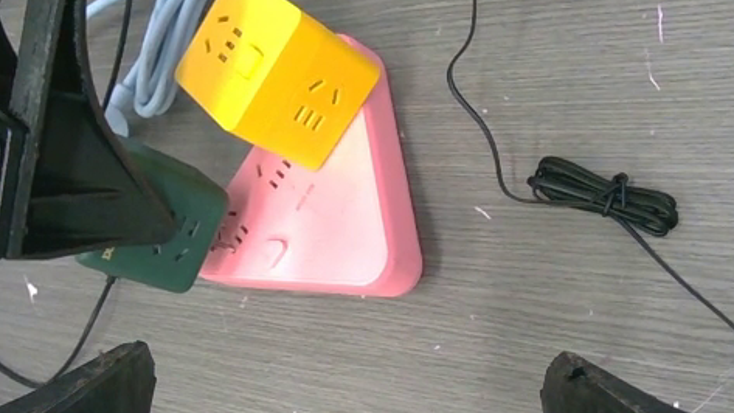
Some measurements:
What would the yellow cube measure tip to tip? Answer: I'd say 8.1 centimetres.
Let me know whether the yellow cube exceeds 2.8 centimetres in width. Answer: Yes.
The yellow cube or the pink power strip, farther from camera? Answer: The farther one is the pink power strip.
